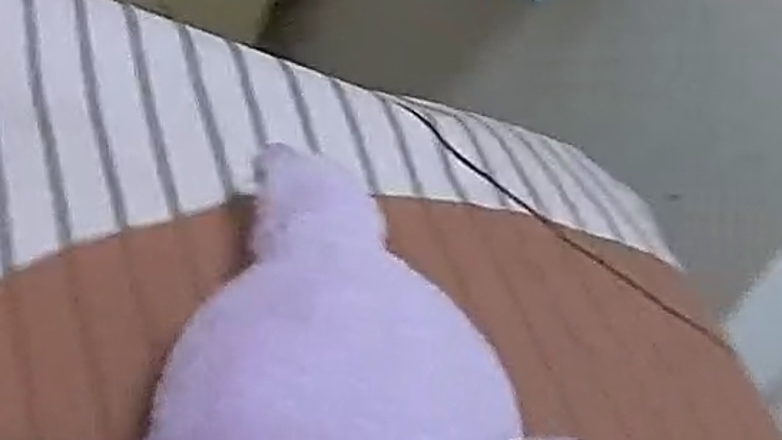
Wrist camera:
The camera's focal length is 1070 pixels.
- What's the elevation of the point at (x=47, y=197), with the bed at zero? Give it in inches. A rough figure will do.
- 0 inches
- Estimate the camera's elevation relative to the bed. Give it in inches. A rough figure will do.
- 6 inches
